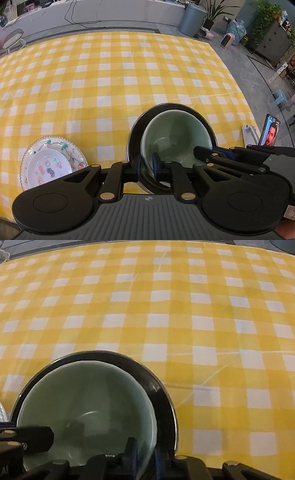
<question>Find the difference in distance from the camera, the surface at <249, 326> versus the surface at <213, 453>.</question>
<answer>Along the optical axis, the surface at <249, 326> is offset behind the surface at <213, 453> by 95 millimetres.</answer>
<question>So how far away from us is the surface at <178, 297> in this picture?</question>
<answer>The distance between the lens and the surface at <178, 297> is 352 millimetres.</answer>
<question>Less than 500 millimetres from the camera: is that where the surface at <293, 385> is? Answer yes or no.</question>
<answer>Yes</answer>
